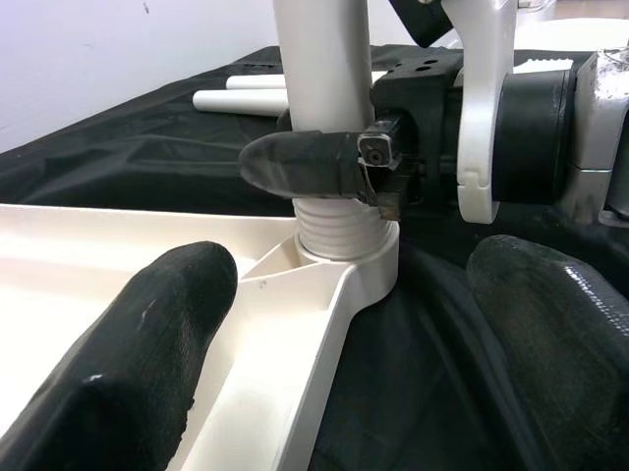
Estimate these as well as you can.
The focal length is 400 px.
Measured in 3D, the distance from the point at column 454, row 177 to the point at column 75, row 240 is 0.256 m.
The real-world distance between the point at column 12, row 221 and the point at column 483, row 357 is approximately 0.327 m.
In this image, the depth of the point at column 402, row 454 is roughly 0.153 m.
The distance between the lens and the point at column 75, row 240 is 0.273 m.
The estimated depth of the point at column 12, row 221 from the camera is 0.289 m.
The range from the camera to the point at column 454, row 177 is 0.143 m.
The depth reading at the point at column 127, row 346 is 0.059 m.
